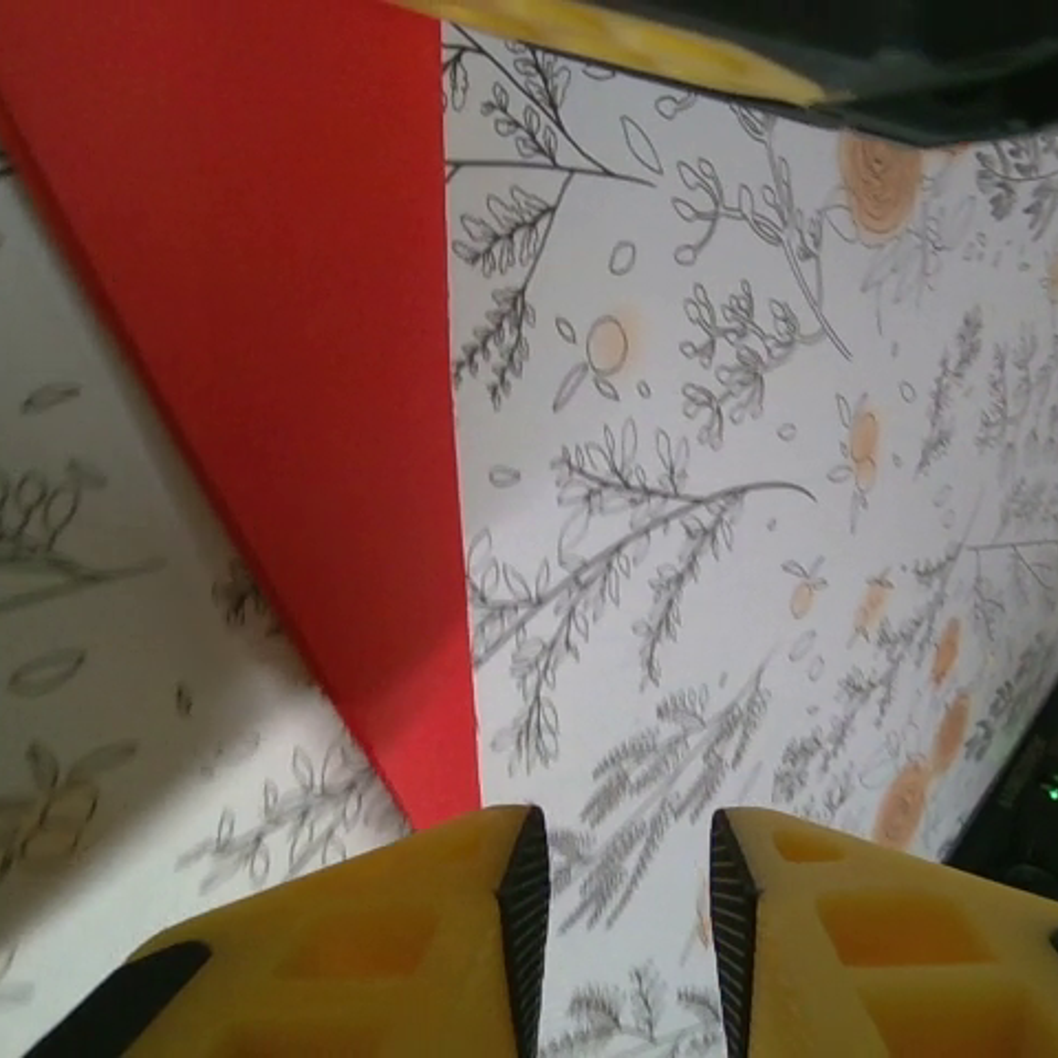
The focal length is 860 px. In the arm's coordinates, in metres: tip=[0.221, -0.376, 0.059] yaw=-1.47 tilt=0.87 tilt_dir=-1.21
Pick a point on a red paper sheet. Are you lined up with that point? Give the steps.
Red paper sheet: pixel (232, 159)
Going straight down, the gripper lands at: (407, 731)
Error right in the image ≈ -0.016 m
Error up in the image ≈ 0.073 m
Image right, in the arm's axes = (cos(yaw), sin(yaw)) = (cos(-1.47), sin(-1.47)) = (0.101, -0.995)
Image up, in the arm's axes = (-sin(yaw), cos(yaw)) = (0.995, 0.101)
Move = error right · image right + error up · image up = -0.016 · (0.101, -0.995) + 0.073 · (0.995, 0.101) = (0.071, 0.023) m
New position = tip + move = (0.221, -0.376) + (0.071, 0.023) = (0.292, -0.353) m
Distance to move = √(0.071² + 0.023²) = 0.075 m
Lined up (within 0.02 m)? 0.075 ≥ 0.02, so no
